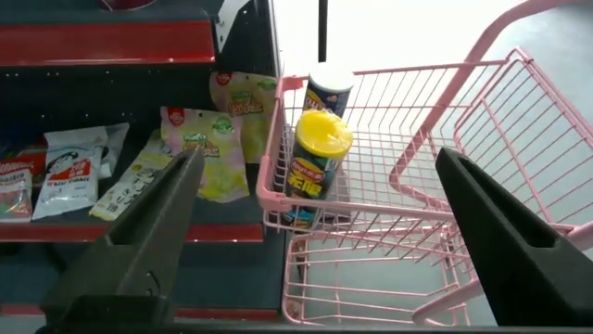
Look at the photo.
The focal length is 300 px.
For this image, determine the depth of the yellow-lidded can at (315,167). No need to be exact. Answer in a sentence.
The estimated depth of the yellow-lidded can at (315,167) from the camera is 0.36m.
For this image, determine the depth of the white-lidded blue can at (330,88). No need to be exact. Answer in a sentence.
The estimated depth of the white-lidded blue can at (330,88) from the camera is 0.42m.
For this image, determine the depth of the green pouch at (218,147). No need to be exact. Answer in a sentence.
The estimated depth of the green pouch at (218,147) from the camera is 0.57m.
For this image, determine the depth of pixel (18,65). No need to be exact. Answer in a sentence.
The estimated depth of pixel (18,65) from the camera is 0.33m.
